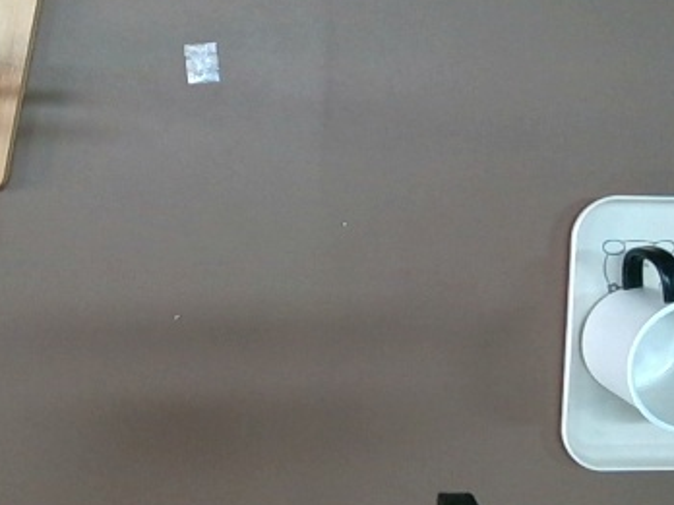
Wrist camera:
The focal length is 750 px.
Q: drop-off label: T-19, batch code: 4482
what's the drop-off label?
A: T-19
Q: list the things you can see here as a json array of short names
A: ["white mug with black handle", "pale tray", "small shiny silvery square", "wooden edge", "black object at bottom edge"]
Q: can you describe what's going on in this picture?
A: it's a view looking down at a mostly empty brownish-grey surface. a white mug with a black handle lies on its side on a pale tray at the right, and there's a small shiny silvery square near the top left. the edge of something wooden pokes in at the top left corner, and a bit of something black shows at the bottom.
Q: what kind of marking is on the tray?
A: a dark line drawing
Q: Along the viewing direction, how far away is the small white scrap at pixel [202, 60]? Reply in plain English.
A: Depth: 55.3 centimetres.
